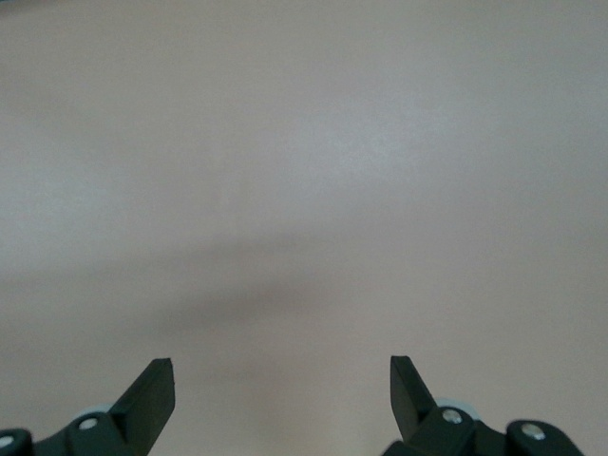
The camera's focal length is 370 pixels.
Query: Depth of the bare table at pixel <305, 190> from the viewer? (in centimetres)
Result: 60.8 centimetres from the camera.
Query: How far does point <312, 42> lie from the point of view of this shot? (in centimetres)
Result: About 57.8 centimetres.
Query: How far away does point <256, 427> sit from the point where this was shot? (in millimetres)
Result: The depth is 662 millimetres.
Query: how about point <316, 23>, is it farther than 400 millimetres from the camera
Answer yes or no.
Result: Yes
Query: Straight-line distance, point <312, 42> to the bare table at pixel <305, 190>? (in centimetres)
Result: About 23.4 centimetres.
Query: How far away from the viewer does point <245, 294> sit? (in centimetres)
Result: The depth is 63.2 centimetres.
